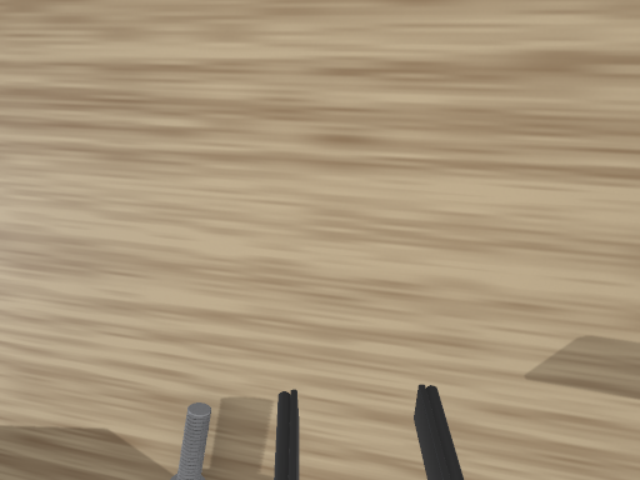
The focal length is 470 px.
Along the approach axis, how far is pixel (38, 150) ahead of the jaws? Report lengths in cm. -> 7.7 cm
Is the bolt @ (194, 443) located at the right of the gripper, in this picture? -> no
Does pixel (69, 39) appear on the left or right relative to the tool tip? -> left
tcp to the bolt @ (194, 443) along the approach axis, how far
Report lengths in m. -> 0.014 m
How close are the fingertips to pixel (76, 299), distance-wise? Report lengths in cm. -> 10.7 cm
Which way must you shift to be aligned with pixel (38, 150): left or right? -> left
